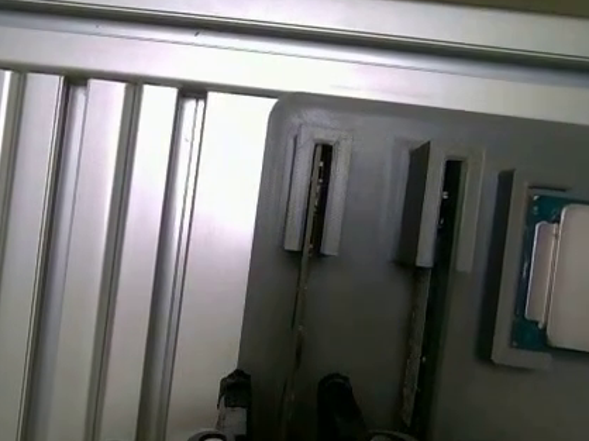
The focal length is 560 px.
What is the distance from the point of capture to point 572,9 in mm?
1098

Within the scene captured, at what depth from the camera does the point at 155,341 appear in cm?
17.6

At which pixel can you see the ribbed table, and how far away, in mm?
(72, 282), 173 mm

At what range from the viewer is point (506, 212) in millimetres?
171

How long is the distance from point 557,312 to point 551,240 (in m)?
0.02

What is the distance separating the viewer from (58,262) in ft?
0.57

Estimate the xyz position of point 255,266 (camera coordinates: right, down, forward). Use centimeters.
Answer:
(-1.3, 1.5, 17.6)

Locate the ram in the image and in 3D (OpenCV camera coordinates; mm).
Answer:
(299,300), at (1, 25, 171)

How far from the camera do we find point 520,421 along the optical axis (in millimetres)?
176

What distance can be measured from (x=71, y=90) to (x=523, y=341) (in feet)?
0.53

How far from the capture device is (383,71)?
0.18m

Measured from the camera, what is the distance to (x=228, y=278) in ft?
0.58

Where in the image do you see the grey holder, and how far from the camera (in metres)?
(367, 324), 0.176 metres

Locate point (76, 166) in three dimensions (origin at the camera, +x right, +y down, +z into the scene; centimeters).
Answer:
(-7.2, -1.8, 17.7)

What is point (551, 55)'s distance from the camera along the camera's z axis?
0.18 m

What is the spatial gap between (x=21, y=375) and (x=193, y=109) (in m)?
0.10

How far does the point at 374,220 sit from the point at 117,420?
10.4cm
